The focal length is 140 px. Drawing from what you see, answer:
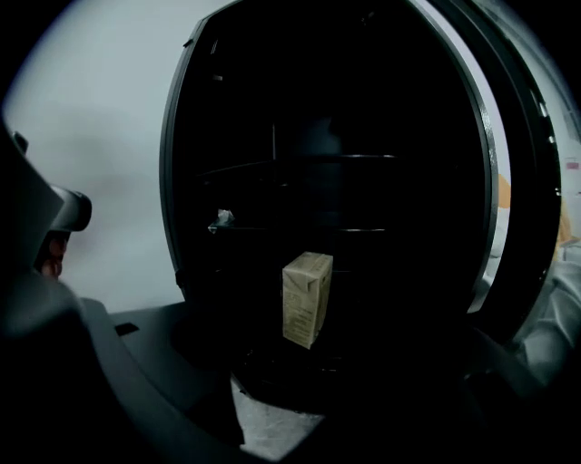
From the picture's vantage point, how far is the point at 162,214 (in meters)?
0.141

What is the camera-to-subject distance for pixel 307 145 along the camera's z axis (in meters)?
0.372

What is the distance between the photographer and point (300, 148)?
0.379 m

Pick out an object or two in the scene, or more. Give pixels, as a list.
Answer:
- tan carton (307, 300)
